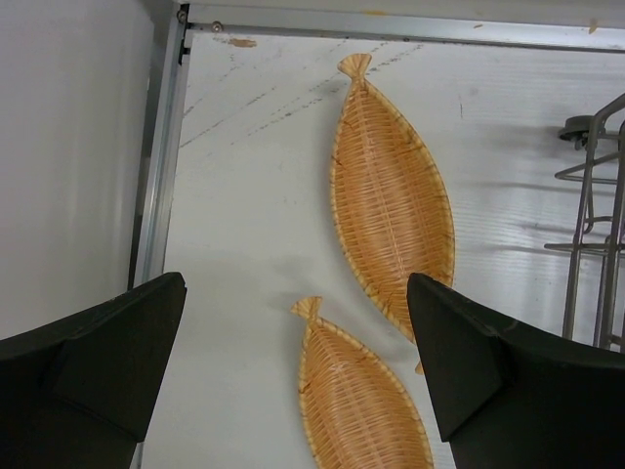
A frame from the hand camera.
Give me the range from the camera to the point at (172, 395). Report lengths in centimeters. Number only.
40.5

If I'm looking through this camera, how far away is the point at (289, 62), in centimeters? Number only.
40.3

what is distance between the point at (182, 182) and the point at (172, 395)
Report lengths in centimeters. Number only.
22.8

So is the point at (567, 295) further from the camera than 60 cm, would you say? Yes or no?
No

